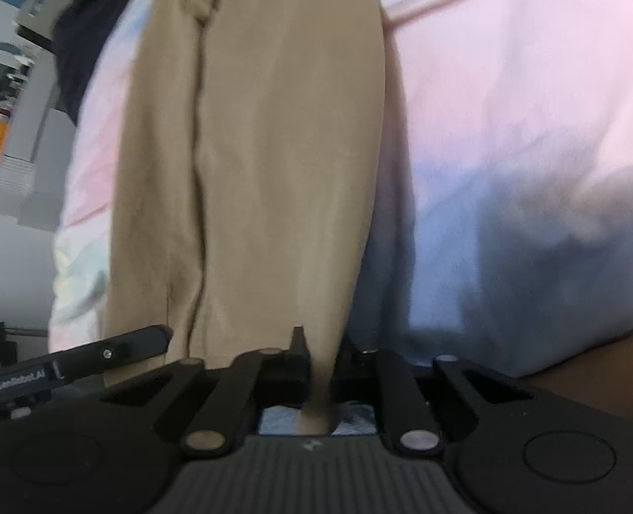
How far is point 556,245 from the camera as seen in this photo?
12.2cm

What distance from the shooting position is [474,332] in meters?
0.14

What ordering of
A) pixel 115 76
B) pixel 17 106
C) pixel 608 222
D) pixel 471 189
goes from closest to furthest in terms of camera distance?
1. pixel 608 222
2. pixel 471 189
3. pixel 115 76
4. pixel 17 106

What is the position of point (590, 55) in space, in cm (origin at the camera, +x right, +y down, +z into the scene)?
(12.4, -8.9, 11.1)

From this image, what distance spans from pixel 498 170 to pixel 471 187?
1.4 cm

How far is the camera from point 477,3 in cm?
14.4

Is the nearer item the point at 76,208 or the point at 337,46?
the point at 337,46

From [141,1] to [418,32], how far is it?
19.94 inches

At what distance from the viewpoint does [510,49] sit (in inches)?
5.32

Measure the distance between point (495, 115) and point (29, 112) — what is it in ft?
4.73

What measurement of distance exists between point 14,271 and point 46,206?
37.7 cm

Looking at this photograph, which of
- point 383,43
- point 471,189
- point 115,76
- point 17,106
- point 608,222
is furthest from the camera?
point 17,106

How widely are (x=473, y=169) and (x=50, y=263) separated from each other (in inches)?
65.68

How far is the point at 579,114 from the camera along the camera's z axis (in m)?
0.12

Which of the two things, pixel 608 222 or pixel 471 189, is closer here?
pixel 608 222

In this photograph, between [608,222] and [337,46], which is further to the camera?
[337,46]

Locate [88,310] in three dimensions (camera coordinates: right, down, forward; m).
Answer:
(-0.259, 0.062, 0.357)

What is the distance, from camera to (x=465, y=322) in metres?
0.15

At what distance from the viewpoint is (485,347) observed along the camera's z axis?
142 mm

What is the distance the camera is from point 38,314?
47.62 inches

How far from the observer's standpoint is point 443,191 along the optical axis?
15.4 centimetres

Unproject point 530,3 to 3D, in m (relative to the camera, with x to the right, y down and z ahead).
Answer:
(0.108, -0.126, 0.126)
